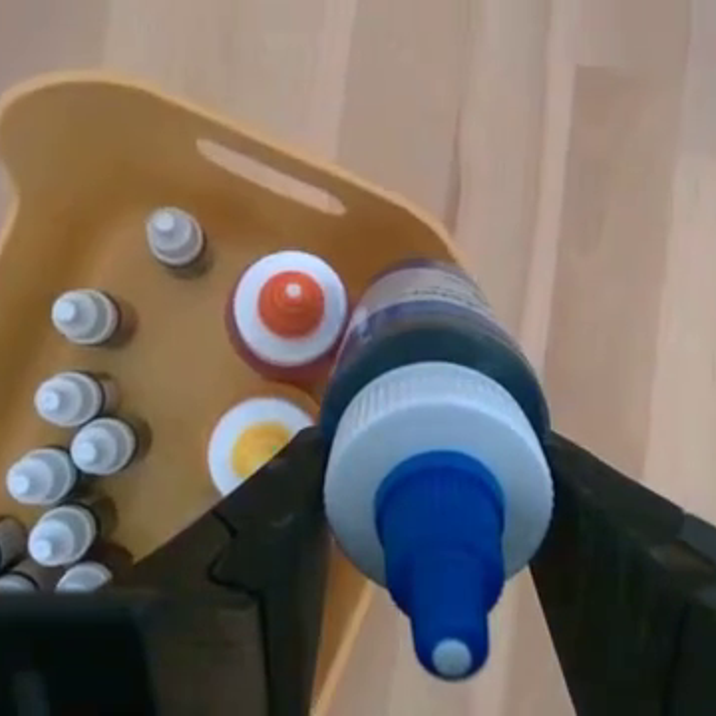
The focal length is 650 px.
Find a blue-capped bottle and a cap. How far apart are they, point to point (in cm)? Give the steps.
Blue-capped bottle: at (434, 406), depth ≈ 7.7 cm
Cap: at (438, 500), depth ≈ 7.1 cm
Offset across the image ≈ 1.0 cm
Depth offset = 7.7 - 7.1 = 0.6 cm
Straight-line distance = sqrt(offset across the image^2 + depth offset^2) = sqrt(1.0^2 + 0.6^2) = 1.2 cm
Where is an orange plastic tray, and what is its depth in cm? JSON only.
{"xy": [110, 150], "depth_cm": 19.5}
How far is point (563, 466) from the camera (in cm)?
8.7
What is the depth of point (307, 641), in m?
0.085
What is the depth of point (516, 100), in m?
0.263
